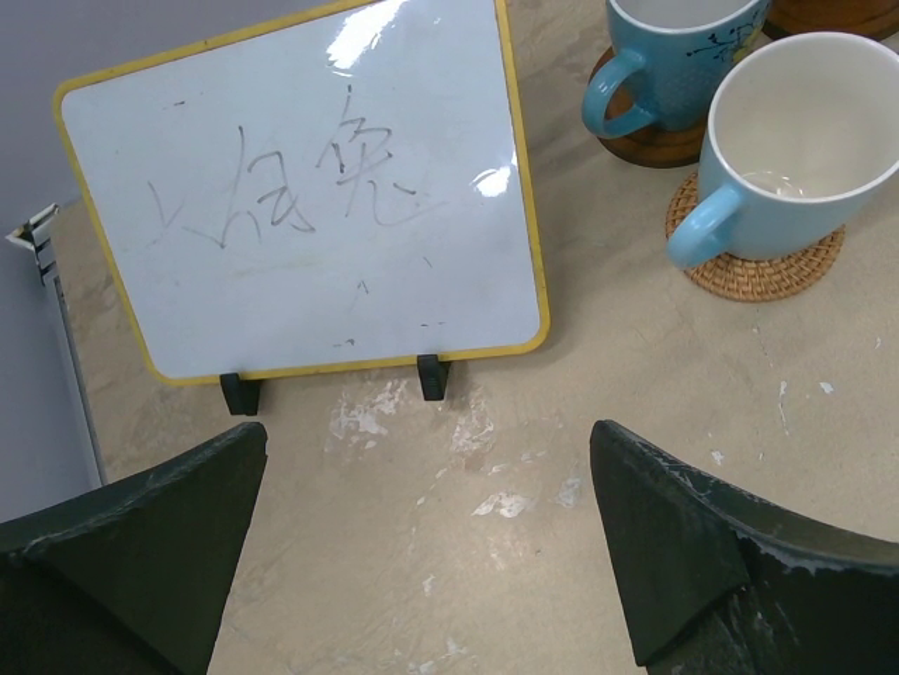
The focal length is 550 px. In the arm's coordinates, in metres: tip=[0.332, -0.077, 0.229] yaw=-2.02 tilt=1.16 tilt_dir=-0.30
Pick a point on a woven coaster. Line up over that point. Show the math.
Woven coaster: pixel (732, 277)
Going straight down, the gripper lands at: (547, 477)
Gap right in the image ≈ 0.120 m
Gap up in the image ≈ 0.115 m
Image right, in the arm's axes = (cos(yaw), sin(yaw)) = (cos(-2.02), sin(-2.02)) = (-0.434, -0.901)
Image up, in the arm's axes = (-sin(yaw), cos(yaw)) = (0.901, -0.434)
Move = gap right * image right + gap up * image up = 0.120 * (-0.434, -0.901) + 0.115 * (0.901, -0.434) = (0.052, -0.158) m
Target = tip + move = (0.332, -0.077) + (0.052, -0.158) = (0.384, -0.235) m
Length of the move = sqrt(0.052^2 + (-0.158)^2) = 0.166 m
Lined up before the move (within 0.02 m)? 0.166 >= 0.02, so no
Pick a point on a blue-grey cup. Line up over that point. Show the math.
Blue-grey cup: pixel (679, 48)
Going straight down, the gripper lands at: (547, 477)
Gap right in the image ≈ 0.093 m
Gap up in the image ≈ 0.203 m
Image right, in the arm's axes = (cos(yaw), sin(yaw)) = (cos(-2.02), sin(-2.02)) = (-0.434, -0.901)
Image up, in the arm's axes = (-sin(yaw), cos(yaw)) = (0.901, -0.434)
Move = gap right * image right + gap up * image up = 0.093 * (-0.434, -0.901) + 0.203 * (0.901, -0.434) = (0.143, -0.172) m
Target = tip + move = (0.332, -0.077) + (0.143, -0.172) = (0.475, -0.249) m
Length of the move = sqrt(0.143^2 + (-0.172)^2) = 0.224 m
Lined up before the move (within 0.02 m)? 0.224 >= 0.02, so no
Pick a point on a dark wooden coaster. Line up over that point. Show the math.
Dark wooden coaster: pixel (653, 148)
Going straight down, the gripper lands at: (547, 477)
Gap right in the image ≈ 0.083 m
Gap up in the image ≈ 0.208 m
Image right, in the arm's axes = (cos(yaw), sin(yaw)) = (cos(-2.02), sin(-2.02)) = (-0.434, -0.901)
Image up, in the arm's axes = (-sin(yaw), cos(yaw)) = (0.901, -0.434)
Move = gap right * image right + gap up * image up = 0.083 * (-0.434, -0.901) + 0.208 * (0.901, -0.434) = (0.151, -0.165) m
Target = tip + move = (0.332, -0.077) + (0.151, -0.165) = (0.483, -0.242) m
Length of the move = sqrt(0.151^2 + (-0.165)^2) = 0.224 m
Lined up before the move (within 0.02 m)? 0.224 >= 0.02, so no
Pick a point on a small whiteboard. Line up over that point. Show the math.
Small whiteboard: pixel (306, 182)
Going straight down, the gripper lands at: (547, 477)
Gap right in the image ≈ -0.122 m
Gap up in the image ≈ 0.170 m
Image right, in the arm's axes = (cos(yaw), sin(yaw)) = (cos(-2.02), sin(-2.02)) = (-0.434, -0.901)
Image up, in the arm's axes = (-sin(yaw), cos(yaw)) = (0.901, -0.434)
Move = gap right * image right + gap up * image up = -0.122 * (-0.434, -0.901) + 0.170 * (0.901, -0.434) = (0.206, 0.036) m
Target = tip + move = (0.332, -0.077) + (0.206, 0.036) = (0.538, -0.041) m
Length of the move = sqrt(0.206^2 + 0.036^2) = 0.209 m
Lined up before the move (within 0.02 m)? 0.209 >= 0.02, so no
